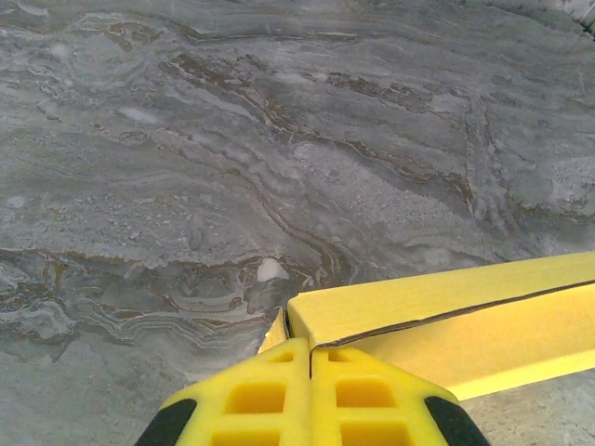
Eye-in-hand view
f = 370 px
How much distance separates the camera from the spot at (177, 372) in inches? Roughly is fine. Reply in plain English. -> Approximately 8in.
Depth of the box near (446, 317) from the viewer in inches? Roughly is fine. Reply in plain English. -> Roughly 4in.
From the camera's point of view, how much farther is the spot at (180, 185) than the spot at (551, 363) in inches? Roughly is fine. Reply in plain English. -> 7in more distance.
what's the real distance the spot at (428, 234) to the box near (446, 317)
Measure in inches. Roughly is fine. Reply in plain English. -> I get 8in.
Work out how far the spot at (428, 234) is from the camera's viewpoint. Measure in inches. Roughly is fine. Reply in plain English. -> It's roughly 12in from the lens.
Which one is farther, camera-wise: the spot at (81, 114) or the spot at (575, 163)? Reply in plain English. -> The spot at (575, 163) is farther.
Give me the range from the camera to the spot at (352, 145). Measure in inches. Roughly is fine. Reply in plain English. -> Maybe 13in.
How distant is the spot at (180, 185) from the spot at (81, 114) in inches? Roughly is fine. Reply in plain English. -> I get 4in.
